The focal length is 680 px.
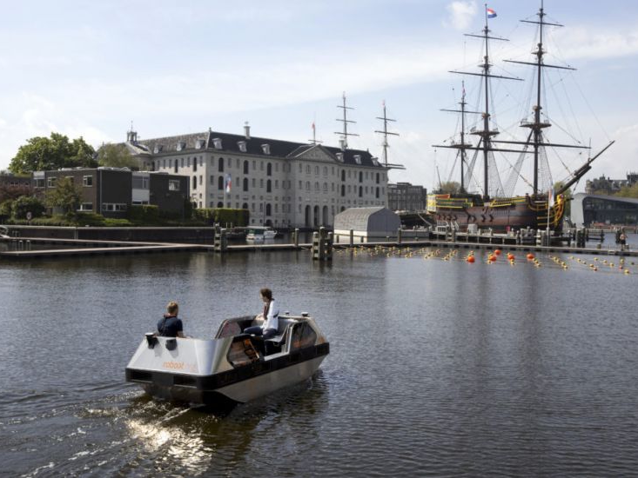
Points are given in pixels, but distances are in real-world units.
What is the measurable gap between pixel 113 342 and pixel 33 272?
88.2 feet

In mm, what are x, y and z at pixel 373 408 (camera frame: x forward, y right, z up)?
(15238, 1236, -3835)

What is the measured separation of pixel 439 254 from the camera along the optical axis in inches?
2933

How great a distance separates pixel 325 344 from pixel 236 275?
28.5 meters

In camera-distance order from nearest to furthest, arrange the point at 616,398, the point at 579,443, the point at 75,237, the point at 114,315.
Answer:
the point at 579,443 < the point at 616,398 < the point at 114,315 < the point at 75,237

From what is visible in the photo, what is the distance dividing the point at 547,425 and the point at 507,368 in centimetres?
489

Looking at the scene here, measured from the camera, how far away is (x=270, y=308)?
17.2 meters

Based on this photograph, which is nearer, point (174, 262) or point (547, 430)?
point (547, 430)

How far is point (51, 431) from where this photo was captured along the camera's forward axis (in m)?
13.3

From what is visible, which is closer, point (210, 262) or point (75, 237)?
point (210, 262)

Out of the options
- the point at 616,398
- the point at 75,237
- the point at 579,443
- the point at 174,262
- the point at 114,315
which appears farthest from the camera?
the point at 75,237

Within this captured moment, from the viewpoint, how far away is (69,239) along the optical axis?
7956cm

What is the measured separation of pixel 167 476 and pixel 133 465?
763 mm

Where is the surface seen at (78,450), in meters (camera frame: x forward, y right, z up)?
(12.37, -4.37, -3.86)

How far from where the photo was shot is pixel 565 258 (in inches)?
2694

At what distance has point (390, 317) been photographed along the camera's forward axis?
28.0 meters

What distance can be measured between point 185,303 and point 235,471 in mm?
19983

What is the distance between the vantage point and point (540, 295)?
3697 centimetres

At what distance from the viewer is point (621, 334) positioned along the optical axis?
81.7ft

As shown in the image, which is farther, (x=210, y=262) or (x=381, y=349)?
(x=210, y=262)

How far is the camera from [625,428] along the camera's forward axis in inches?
554

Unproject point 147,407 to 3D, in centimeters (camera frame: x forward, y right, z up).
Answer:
(1490, -376, -370)

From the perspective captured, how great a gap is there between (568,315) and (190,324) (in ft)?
53.7
